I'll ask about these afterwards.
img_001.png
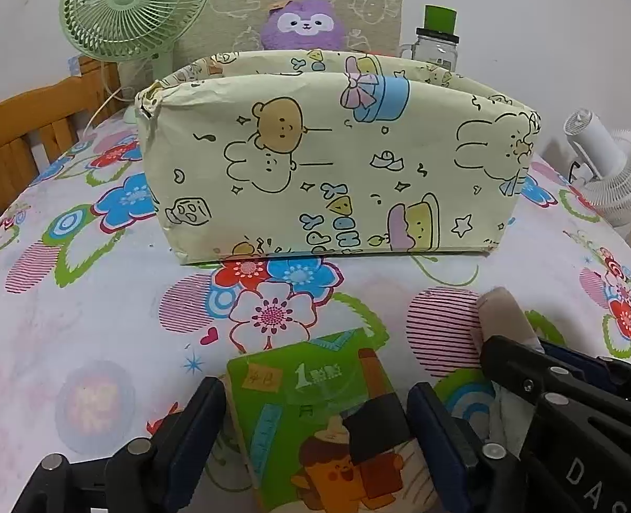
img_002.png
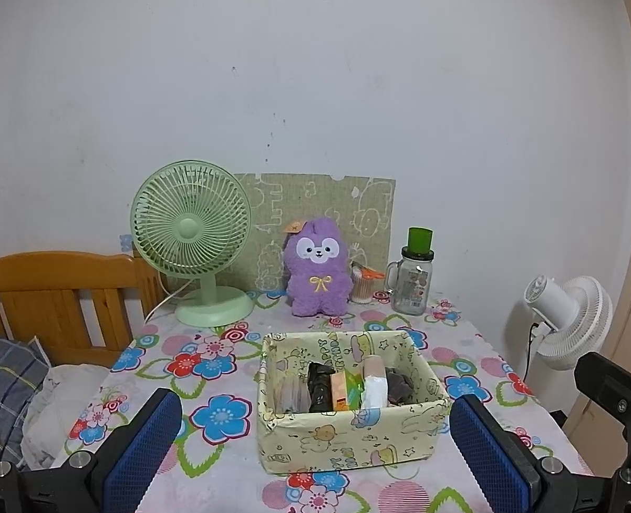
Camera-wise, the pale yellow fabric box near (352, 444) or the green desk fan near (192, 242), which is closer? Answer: pale yellow fabric box
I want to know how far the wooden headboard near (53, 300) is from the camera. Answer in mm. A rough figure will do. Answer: 713
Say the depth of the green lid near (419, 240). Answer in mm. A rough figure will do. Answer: 651
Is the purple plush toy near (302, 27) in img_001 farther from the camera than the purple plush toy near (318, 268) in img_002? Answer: no
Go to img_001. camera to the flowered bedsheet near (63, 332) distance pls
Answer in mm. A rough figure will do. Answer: 135
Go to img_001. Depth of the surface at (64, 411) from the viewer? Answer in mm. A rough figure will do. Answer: 102
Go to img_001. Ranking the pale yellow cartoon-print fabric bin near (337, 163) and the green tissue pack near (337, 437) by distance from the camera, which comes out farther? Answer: pale yellow cartoon-print fabric bin
